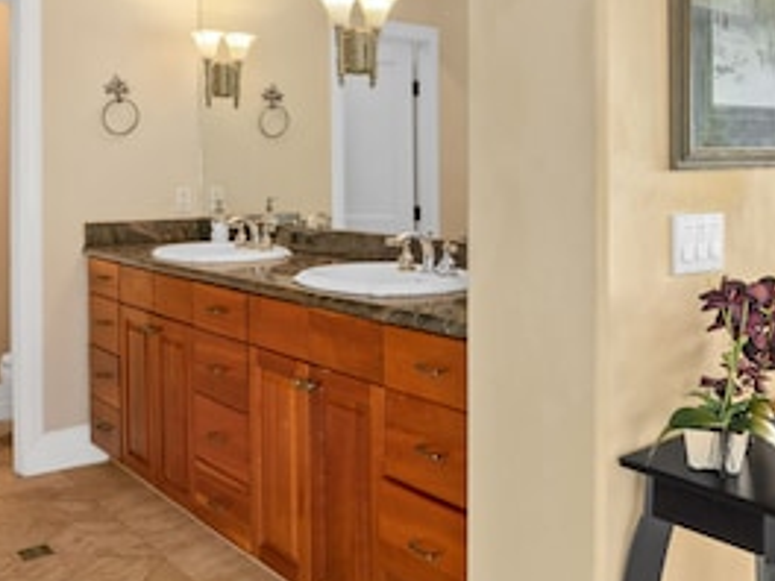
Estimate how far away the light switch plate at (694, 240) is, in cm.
162.4
